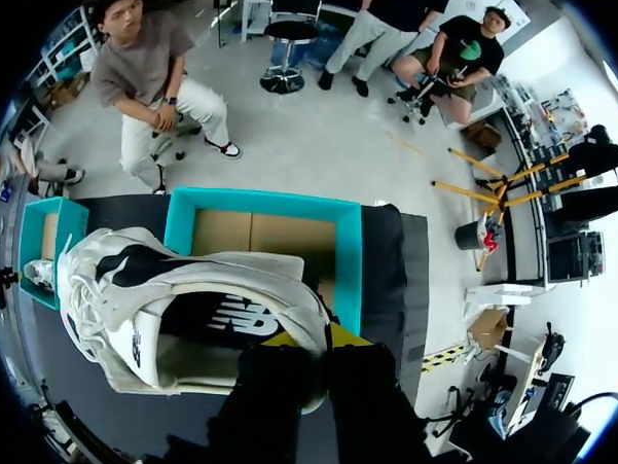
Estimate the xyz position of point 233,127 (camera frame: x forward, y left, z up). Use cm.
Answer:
(136.3, 54.4, 75.9)

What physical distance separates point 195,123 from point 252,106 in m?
0.449

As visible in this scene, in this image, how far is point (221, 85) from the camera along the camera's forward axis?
1.411 m

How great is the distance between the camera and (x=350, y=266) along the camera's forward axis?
1.441 feet

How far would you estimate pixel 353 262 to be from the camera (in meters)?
0.424

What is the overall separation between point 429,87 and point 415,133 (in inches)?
19.44

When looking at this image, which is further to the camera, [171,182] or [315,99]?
[315,99]

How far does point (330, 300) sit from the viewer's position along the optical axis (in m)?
0.507

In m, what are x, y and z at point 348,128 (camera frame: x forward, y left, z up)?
(1.561, -0.301, 0.830)

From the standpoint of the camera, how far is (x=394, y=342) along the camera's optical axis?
0.528 m

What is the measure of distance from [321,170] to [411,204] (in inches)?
29.74

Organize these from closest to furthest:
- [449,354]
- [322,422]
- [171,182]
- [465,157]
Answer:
[322,422] < [171,182] < [449,354] < [465,157]

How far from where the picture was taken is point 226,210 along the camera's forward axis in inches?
19.28

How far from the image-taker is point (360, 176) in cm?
149.2

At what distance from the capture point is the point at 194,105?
82.9 centimetres

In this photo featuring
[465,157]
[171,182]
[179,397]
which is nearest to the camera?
[179,397]

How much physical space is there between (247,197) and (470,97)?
5.976ft

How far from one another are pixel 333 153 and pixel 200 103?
3.185ft

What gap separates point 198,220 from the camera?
0.473 m

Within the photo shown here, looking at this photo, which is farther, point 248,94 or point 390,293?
point 248,94

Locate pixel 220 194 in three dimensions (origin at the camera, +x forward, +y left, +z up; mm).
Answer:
(384, 168, 72)

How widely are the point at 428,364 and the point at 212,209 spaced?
186.5 cm

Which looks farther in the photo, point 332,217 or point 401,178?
point 401,178
